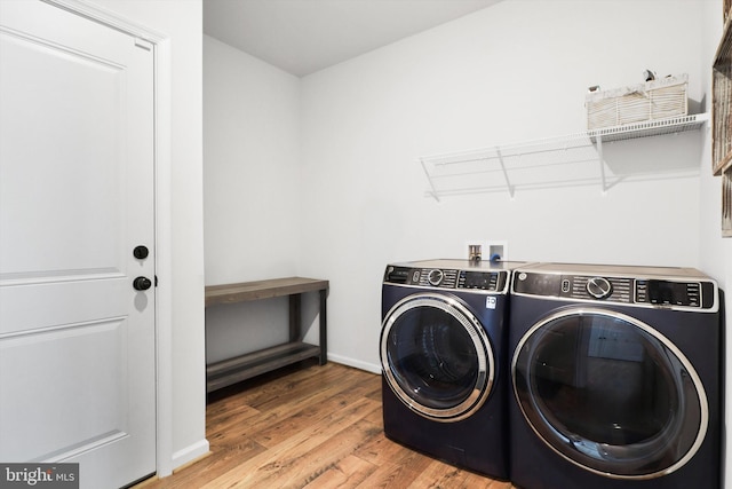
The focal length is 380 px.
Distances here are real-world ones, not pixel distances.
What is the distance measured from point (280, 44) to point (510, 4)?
1599mm

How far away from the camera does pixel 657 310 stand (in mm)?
1295

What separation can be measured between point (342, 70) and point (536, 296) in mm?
2447

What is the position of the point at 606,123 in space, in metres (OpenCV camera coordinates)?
(1.14, -0.57, 1.80)

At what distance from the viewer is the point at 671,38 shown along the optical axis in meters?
1.83

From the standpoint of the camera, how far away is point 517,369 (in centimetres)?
155

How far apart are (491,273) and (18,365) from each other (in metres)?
1.86

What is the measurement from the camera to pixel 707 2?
1613 millimetres

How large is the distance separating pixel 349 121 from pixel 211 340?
1.99m

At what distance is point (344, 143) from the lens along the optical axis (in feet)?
10.2

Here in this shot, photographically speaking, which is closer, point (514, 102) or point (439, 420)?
point (439, 420)

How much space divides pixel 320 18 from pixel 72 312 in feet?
7.21

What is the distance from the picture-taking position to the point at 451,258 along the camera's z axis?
2555mm

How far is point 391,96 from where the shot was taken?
2.85m

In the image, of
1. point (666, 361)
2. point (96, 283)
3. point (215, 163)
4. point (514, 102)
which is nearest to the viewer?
point (666, 361)

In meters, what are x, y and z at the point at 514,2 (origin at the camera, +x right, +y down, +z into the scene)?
(0.89, -1.45, 2.29)

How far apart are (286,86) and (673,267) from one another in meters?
3.01

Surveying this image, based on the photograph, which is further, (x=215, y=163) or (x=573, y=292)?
(x=215, y=163)

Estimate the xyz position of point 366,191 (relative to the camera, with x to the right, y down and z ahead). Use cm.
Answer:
(0, -41, 300)

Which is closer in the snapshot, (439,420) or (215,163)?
(439,420)

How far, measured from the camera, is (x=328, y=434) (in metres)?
2.07

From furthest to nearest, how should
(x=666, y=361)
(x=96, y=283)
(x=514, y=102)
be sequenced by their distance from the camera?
(x=514, y=102) > (x=96, y=283) > (x=666, y=361)

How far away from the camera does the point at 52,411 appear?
143 cm
